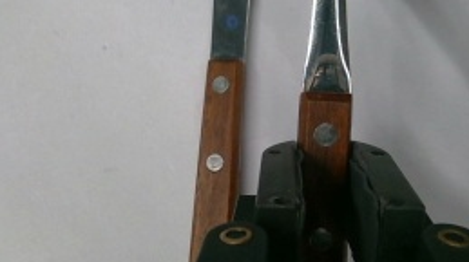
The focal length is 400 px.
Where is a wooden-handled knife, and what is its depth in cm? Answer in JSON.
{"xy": [218, 136], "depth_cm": 13.2}
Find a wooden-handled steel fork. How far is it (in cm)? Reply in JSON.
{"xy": [326, 64], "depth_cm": 8.3}
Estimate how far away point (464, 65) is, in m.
0.134
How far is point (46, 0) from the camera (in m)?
0.159
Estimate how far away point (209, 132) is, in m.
0.132
